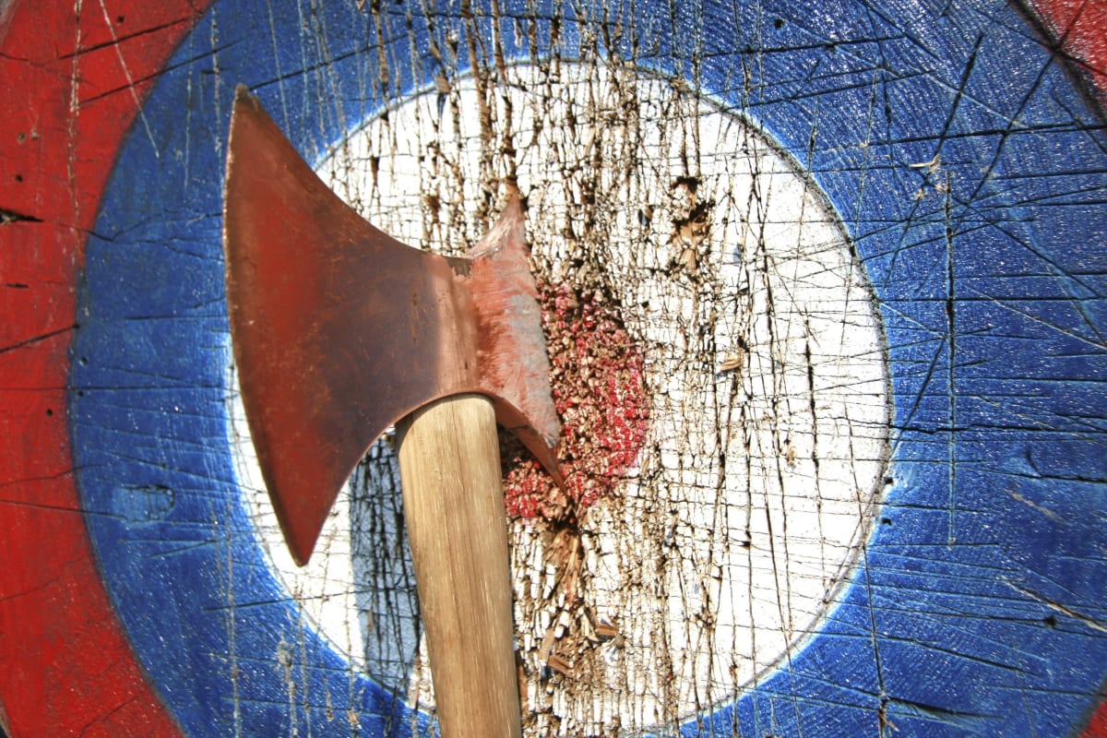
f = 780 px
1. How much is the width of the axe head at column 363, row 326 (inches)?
It measures about 7 inches.
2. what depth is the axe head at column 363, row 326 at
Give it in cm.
32 centimeters from the camera.
